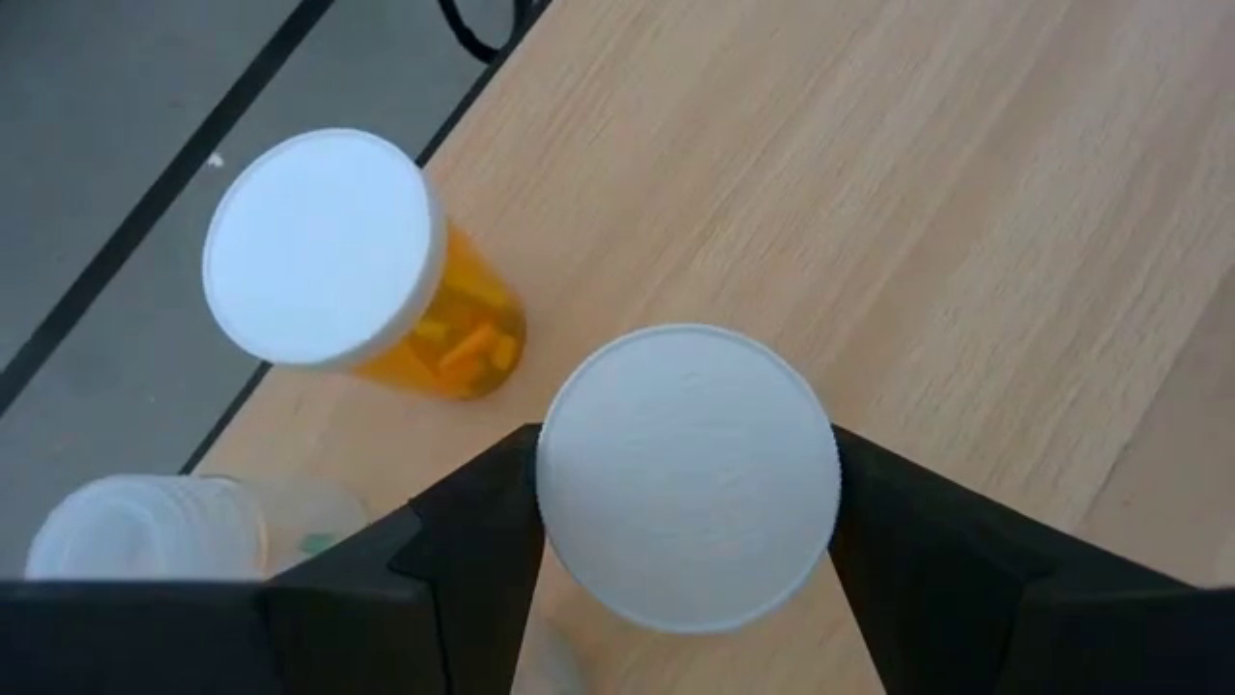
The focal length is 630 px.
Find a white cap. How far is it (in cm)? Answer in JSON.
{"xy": [323, 259], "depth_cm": 10.6}
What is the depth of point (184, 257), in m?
1.261
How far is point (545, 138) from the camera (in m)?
0.180
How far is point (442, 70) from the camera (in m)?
1.260
